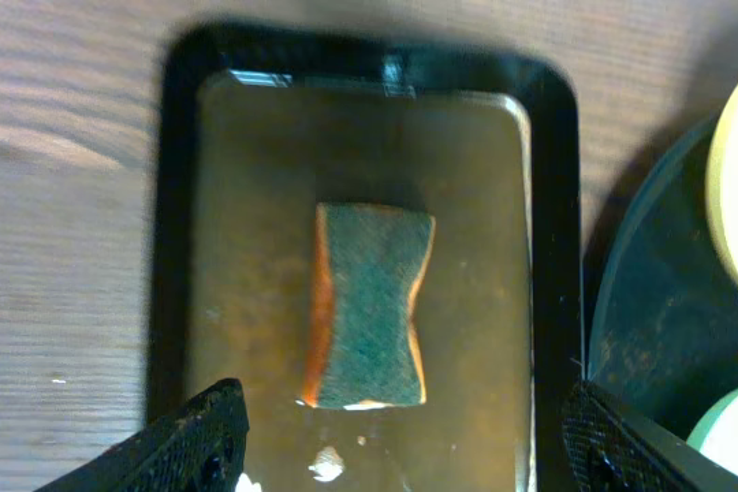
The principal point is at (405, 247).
<question>Taking the point where the gripper's fingers meet when closed as the origin, give the x, y, z location of the sponge in millimetres along the camera axes, x right, y down, z forward.</question>
<answer>(-13, -37, 103)</answer>
